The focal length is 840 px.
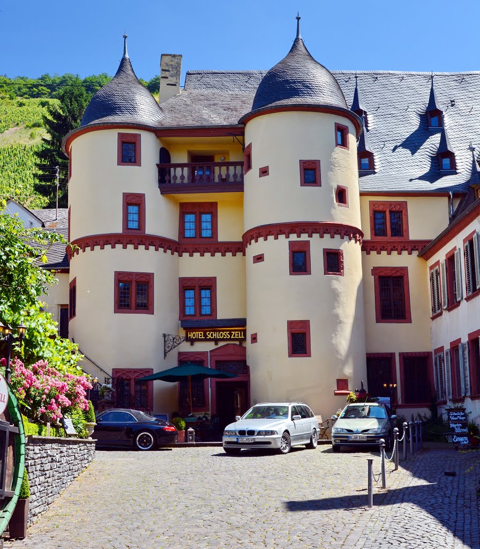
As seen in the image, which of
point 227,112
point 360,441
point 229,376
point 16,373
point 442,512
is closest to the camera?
point 442,512

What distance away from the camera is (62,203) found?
218 feet

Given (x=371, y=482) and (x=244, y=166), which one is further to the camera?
(x=244, y=166)

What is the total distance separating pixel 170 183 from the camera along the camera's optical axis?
3803 cm

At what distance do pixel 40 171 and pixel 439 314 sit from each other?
48.6 m

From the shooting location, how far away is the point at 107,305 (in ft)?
117

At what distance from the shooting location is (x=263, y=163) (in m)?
36.5

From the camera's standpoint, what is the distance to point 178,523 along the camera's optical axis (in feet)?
44.4

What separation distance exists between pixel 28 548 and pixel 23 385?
542cm

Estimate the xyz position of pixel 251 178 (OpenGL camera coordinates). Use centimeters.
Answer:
(51, 423, -3697)

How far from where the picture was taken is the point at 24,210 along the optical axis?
50.1 metres

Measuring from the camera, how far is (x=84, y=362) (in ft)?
116

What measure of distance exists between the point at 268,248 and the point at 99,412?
32.1 feet

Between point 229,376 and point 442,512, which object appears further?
point 229,376

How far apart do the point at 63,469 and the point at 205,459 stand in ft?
22.0

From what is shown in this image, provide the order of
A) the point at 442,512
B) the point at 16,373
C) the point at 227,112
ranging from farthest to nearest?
the point at 227,112 > the point at 16,373 > the point at 442,512

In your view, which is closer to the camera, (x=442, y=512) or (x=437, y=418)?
(x=442, y=512)

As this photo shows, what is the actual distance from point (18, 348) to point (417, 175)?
89.2 ft

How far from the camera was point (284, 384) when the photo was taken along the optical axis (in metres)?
34.1

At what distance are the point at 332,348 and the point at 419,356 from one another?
208 inches

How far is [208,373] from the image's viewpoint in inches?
1277

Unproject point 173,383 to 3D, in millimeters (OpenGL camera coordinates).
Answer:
(-2890, -4739, -36531)

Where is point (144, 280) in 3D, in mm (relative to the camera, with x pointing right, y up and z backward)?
(-4143, -245, -36438)
